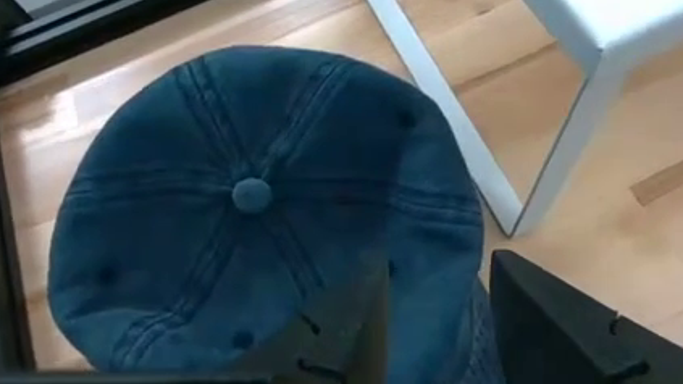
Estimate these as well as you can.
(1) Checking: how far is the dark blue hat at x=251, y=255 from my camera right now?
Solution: around 23.9 cm
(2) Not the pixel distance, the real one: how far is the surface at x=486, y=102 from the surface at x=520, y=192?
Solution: around 5.9 cm
